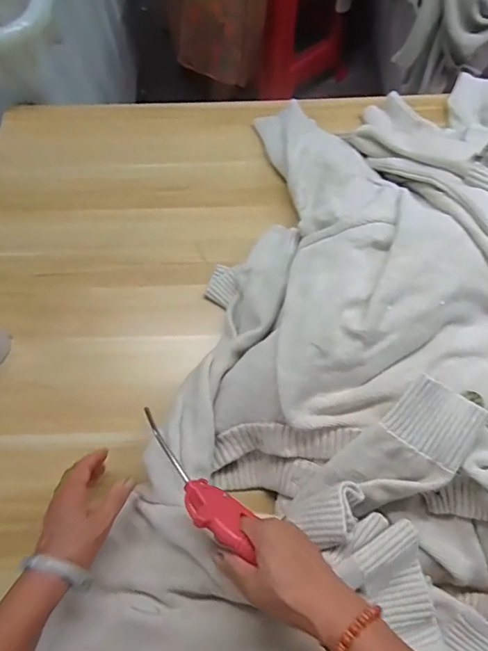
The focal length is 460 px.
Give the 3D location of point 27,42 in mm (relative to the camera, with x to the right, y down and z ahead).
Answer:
(-374, -489, 792)

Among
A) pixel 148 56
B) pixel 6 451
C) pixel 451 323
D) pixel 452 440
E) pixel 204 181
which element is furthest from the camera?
pixel 148 56

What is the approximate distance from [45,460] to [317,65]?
64.32 inches

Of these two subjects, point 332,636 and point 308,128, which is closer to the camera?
point 332,636

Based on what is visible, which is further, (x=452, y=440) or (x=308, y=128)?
(x=308, y=128)

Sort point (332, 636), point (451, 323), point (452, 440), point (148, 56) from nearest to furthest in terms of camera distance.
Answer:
point (332, 636) → point (452, 440) → point (451, 323) → point (148, 56)

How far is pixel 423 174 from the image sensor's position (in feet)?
1.981

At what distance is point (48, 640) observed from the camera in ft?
1.480

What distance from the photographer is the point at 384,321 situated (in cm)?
48.6

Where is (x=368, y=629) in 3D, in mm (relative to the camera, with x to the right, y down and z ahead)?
(91, 223, 336)

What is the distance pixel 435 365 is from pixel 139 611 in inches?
15.53

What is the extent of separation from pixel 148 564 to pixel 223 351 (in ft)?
0.813

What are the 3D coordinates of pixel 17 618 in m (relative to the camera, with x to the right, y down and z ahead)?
(-0.191, 0.247, 0.387)

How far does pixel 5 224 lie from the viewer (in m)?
0.690

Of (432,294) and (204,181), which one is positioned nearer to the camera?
(432,294)

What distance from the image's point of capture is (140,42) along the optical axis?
5.232 feet

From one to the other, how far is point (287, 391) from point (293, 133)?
462mm

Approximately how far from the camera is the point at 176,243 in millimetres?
686

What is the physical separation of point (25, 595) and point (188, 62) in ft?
4.570

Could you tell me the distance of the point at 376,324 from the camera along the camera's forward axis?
0.486 m

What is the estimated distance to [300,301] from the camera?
0.534 meters

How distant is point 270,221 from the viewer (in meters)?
0.711

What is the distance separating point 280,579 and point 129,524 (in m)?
0.212
